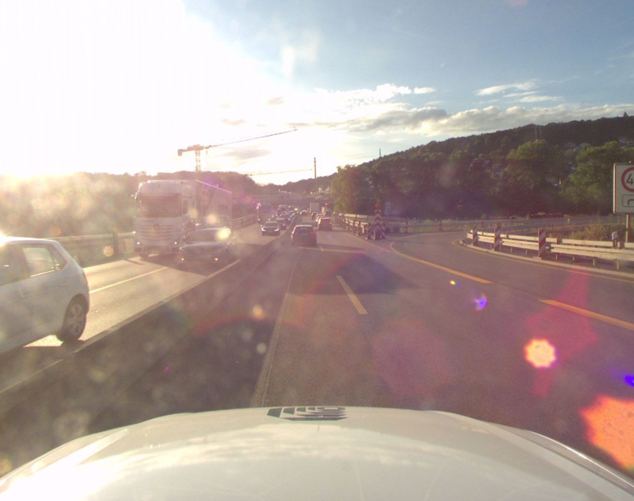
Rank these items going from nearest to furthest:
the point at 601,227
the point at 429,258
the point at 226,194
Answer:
1. the point at 429,258
2. the point at 601,227
3. the point at 226,194

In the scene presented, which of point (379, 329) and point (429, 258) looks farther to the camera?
point (429, 258)

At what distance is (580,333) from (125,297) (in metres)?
8.86

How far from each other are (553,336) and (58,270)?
668 cm

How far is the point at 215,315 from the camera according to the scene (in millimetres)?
8344

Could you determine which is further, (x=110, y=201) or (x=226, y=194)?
(x=110, y=201)

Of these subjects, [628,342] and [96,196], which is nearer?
[628,342]

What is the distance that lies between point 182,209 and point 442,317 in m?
19.0

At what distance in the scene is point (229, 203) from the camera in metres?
37.3

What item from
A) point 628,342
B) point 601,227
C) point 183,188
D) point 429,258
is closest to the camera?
point 628,342

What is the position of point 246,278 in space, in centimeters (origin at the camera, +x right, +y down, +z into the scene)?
(-202, 76, 1355)

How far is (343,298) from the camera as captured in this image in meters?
10.3

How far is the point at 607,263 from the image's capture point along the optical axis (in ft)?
56.5

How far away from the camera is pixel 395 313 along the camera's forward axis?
8361 millimetres

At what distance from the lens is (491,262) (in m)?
19.1

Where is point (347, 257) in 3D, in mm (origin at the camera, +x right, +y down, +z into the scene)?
(1356, 299, 22341)

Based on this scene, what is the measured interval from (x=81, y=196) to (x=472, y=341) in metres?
48.0

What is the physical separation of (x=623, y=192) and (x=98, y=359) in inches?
649

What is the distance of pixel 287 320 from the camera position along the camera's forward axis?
7.99m

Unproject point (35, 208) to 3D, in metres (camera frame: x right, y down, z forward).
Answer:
(-20.57, -3.04, 33.93)

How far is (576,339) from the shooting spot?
255 inches

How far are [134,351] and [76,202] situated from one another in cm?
4241

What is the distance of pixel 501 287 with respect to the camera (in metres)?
11.8
